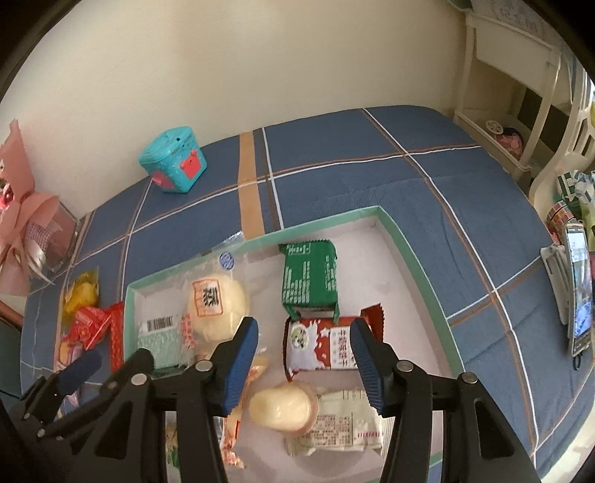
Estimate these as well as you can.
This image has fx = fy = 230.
What's the camera's distance to the surface at <466, 144> in mm?
Answer: 295 mm
How far is the surface at <428, 188> from where the picture was taken in mm?
Answer: 248 mm
Under 500 mm from the camera, the surface at <143, 281>? (yes/no)
Answer: yes
